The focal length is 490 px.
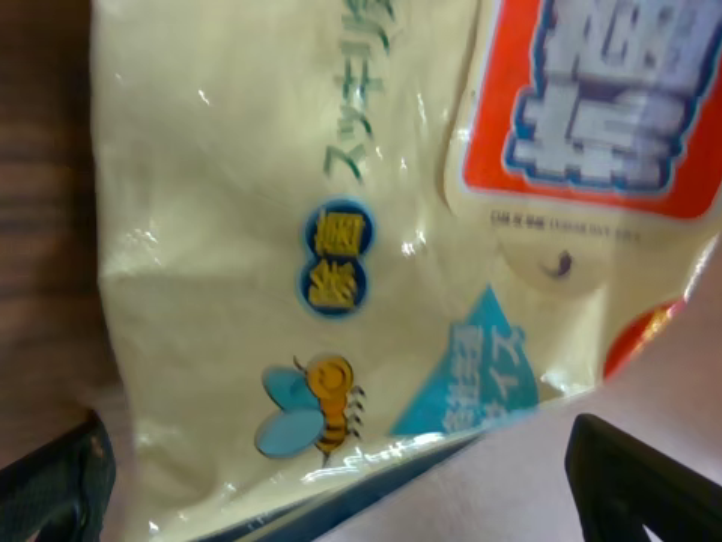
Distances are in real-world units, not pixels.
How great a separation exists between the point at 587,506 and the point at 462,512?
100 mm

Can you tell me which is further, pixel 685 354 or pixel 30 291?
pixel 685 354

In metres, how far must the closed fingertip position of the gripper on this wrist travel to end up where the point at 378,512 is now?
0.071

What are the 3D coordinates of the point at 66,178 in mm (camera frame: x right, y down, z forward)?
(-47, -15, 77)

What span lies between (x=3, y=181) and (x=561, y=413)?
188mm

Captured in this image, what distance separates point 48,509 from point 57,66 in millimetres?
68

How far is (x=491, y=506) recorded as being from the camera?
7.36 inches

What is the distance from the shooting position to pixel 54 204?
77 millimetres

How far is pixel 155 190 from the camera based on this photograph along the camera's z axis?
0.237 ft

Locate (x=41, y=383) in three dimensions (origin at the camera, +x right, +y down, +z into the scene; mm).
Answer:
(-58, 20, 86)

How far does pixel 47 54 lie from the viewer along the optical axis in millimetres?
70

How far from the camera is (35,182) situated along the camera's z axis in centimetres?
7.5

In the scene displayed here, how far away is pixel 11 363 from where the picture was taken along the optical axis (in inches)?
3.23

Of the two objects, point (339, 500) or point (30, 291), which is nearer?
point (30, 291)

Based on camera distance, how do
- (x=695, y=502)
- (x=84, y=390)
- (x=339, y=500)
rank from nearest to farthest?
(x=695, y=502) < (x=84, y=390) < (x=339, y=500)

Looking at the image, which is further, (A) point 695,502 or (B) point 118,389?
(B) point 118,389

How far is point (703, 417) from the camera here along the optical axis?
0.893 ft

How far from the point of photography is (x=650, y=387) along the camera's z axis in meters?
0.221

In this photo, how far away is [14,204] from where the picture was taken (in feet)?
0.243

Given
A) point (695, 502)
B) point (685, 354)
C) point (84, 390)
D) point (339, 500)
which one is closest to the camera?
point (695, 502)

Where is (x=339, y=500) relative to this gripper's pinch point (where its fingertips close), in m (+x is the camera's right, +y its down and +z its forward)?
(-0.002, 0.032, 0.044)

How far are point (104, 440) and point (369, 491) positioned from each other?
8.3cm

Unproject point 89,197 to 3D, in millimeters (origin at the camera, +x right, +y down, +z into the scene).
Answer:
(-45, -12, 79)

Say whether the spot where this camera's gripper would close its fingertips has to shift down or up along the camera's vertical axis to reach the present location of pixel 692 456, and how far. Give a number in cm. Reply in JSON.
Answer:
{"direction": "down", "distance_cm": 7.4}

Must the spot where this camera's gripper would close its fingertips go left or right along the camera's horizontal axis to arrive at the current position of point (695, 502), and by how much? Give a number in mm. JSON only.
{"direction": "right", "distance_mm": 49}

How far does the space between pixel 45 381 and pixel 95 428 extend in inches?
0.49

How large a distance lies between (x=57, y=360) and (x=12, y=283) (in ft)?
0.054
